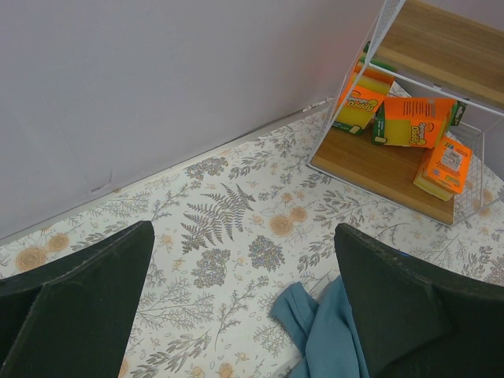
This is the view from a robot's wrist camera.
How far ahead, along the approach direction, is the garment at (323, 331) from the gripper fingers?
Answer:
3.3 centimetres
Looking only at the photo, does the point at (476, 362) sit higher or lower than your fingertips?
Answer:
lower
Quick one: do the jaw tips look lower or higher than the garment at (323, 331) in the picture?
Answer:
higher
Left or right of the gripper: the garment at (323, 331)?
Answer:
right
